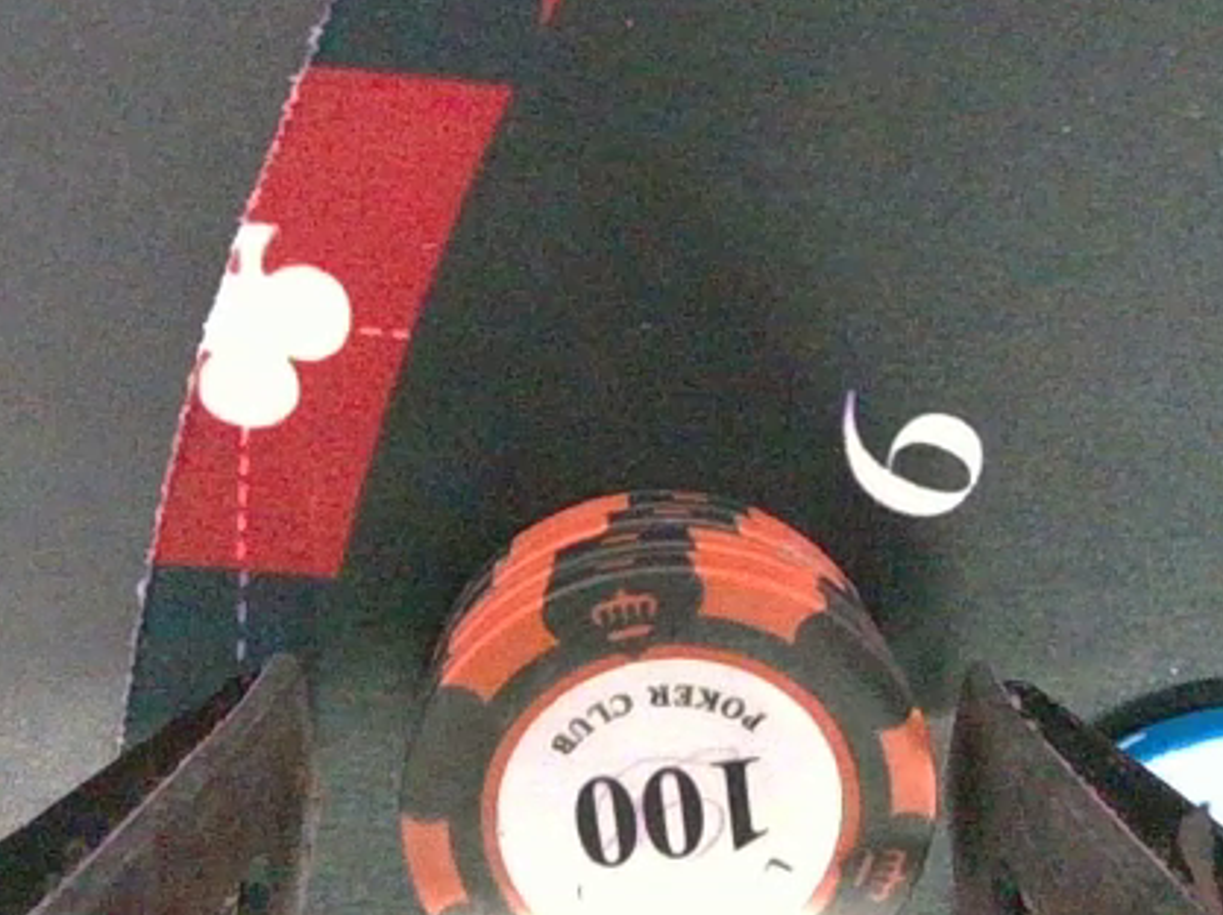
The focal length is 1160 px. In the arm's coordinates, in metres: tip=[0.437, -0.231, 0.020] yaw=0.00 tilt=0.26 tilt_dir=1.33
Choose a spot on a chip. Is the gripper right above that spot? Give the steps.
Chip: pixel (673, 772)
Going straight down, the gripper lands at: (635, 736)
Error right in the image ≈ 0.002 m
Error up in the image ≈ 0.005 m (measured parallel to the ground, though from here the point appears below the landing spot)
Image right, in the arm's axes = (cos(yaw), sin(yaw)) = (cos(0.00), sin(0.00)) = (1.000, 0.000)
Image up, in the arm's axes = (-sin(yaw), cos(yaw)) = (0.000, 1.000)
Move = error right × image right + error up × image up = 0.002 × (1.000, 0.000) + 0.005 × (0.000, 1.000) = (0.002, 0.005) m
New position = tip + move = (0.437, -0.231) + (0.002, 0.005) = (0.439, -0.226) m
Distance to move = √(0.002² + 0.005²) = 0.005 m
Lined up (within 0.02 m)? 0.005 < 0.02, so yes
